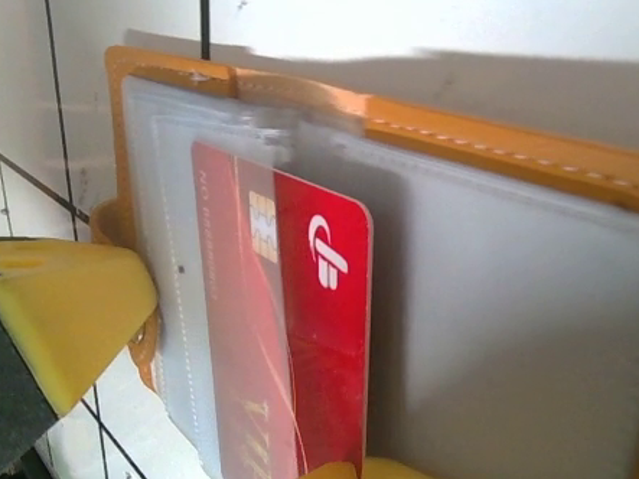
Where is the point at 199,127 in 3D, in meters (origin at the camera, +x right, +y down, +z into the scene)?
(-0.023, -0.021, 0.114)

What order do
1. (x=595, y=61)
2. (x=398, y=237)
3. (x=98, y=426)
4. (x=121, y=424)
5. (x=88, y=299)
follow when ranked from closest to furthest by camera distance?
1. (x=595, y=61)
2. (x=398, y=237)
3. (x=88, y=299)
4. (x=121, y=424)
5. (x=98, y=426)

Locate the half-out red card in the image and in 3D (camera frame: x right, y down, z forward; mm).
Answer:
(305,348), at (-2, 18, 95)

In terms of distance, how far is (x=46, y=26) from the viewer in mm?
201

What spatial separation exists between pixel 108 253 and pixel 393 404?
0.293 ft

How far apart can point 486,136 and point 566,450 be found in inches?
1.68

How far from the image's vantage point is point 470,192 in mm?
76

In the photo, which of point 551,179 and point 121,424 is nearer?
point 551,179

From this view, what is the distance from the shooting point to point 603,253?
0.208ft

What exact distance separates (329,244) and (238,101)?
4.3 centimetres

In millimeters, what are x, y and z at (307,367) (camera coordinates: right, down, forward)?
(-2, 22, 95)

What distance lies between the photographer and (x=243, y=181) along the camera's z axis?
0.335ft

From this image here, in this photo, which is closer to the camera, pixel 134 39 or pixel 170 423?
pixel 134 39

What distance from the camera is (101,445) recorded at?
0.861 ft

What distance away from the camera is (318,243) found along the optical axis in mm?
86

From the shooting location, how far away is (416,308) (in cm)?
8.7

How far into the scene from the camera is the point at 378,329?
3.70 inches
